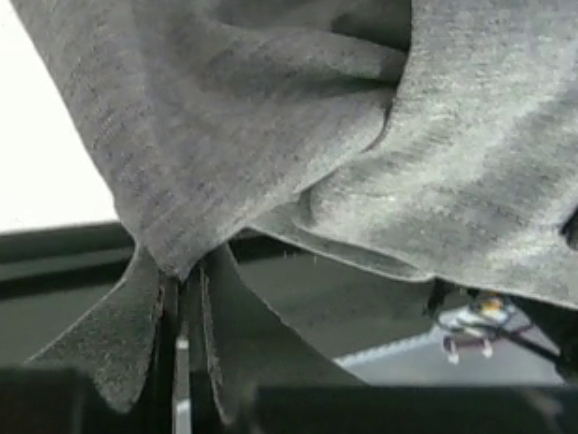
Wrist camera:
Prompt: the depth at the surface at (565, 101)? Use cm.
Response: 16.7

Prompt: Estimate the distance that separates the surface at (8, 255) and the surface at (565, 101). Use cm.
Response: 22.0

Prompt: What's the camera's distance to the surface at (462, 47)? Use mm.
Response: 148

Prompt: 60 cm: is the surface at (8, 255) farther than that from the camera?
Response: No

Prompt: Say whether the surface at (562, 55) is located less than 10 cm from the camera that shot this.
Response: No

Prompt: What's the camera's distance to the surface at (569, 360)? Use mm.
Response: 518

